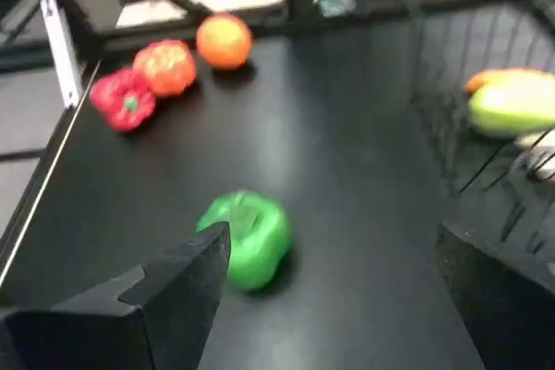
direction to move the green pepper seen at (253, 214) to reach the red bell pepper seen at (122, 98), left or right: left
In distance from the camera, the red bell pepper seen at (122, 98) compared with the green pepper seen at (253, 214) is farther.
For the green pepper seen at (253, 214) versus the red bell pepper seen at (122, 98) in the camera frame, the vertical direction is down.
